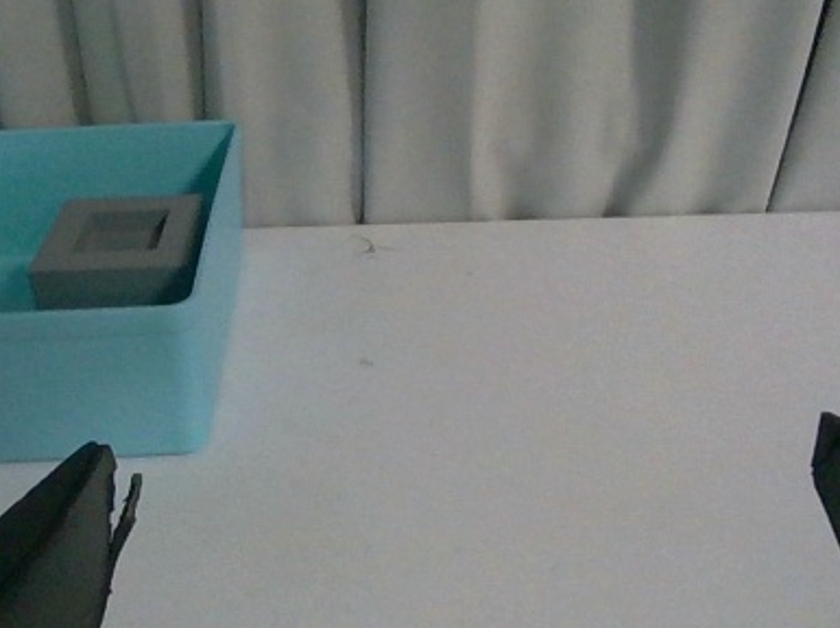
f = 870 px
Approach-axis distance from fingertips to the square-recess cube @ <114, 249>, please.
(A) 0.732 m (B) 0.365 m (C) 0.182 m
B
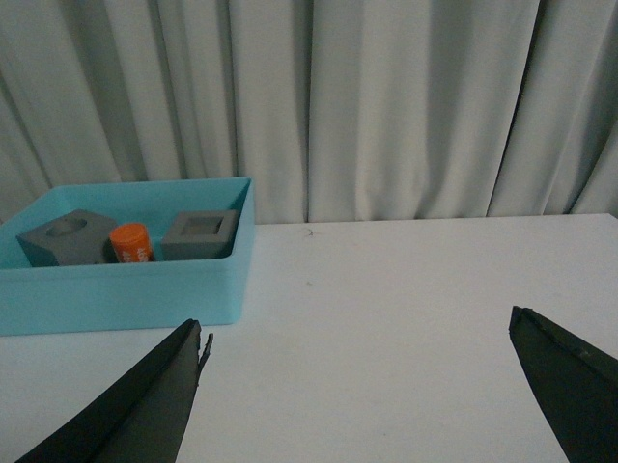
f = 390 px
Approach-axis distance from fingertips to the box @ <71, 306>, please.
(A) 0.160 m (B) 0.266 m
B
